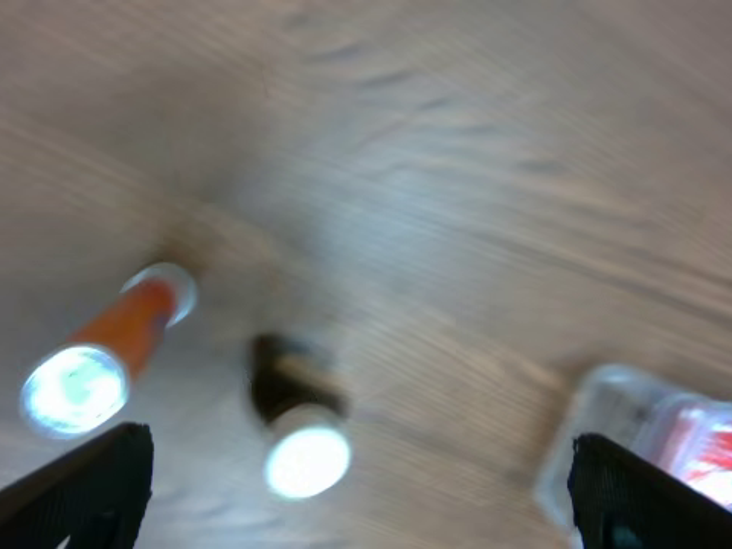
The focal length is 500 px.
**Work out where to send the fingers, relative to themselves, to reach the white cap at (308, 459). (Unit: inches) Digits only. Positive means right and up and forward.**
[-0.8, -3.1, 2.8]

